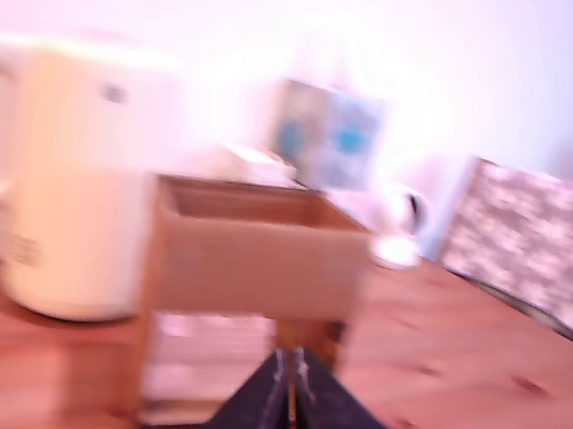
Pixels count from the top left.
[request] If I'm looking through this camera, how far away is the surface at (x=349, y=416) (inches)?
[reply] ~3.7 inches
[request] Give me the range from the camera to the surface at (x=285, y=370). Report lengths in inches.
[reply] ~4.6 inches
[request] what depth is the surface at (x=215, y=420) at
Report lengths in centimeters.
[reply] ~9.3 centimeters
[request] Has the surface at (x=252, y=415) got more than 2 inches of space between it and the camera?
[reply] yes
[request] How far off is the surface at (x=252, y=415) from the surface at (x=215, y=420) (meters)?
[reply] ~0.006 meters
